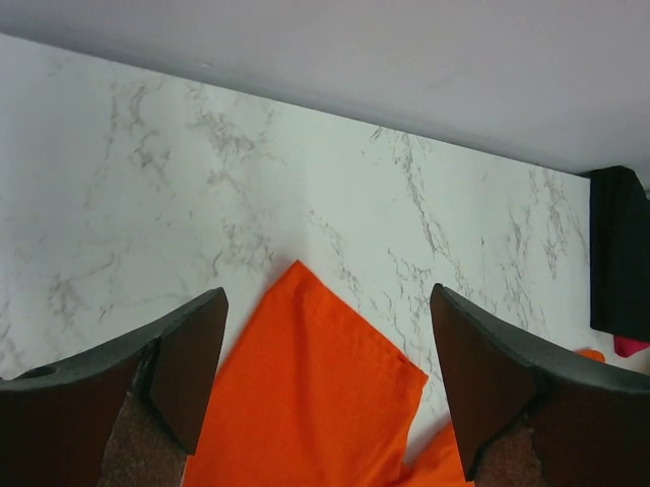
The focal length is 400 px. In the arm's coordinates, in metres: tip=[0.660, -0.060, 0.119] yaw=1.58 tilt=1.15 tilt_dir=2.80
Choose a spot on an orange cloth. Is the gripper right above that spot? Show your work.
Orange cloth: pixel (315, 400)
Where the gripper would land: (227, 299)
Gap right in the picture ≈ 0.061 m
Gap up in the picture ≈ -0.065 m
Picture right, in the arm's axes = (cos(yaw), sin(yaw)) = (cos(1.58), sin(1.58)) = (-0.009, 1.000)
Picture up, in the arm's axes = (-sin(yaw), cos(yaw)) = (-1.000, -0.009)
Move = gap right × picture right + gap up × picture up = 0.061 × (-0.009, 1.000) + (-0.065) × (-1.000, -0.009) = (0.064, 0.062) m
New position = tip + move = (0.660, -0.060) + (0.064, 0.062) = (0.724, 0.002) m
Length of the move = √(0.064² + 0.062²) = 0.089 m
Lined up (within 0.02 m)? 0.089 ≥ 0.02, so no
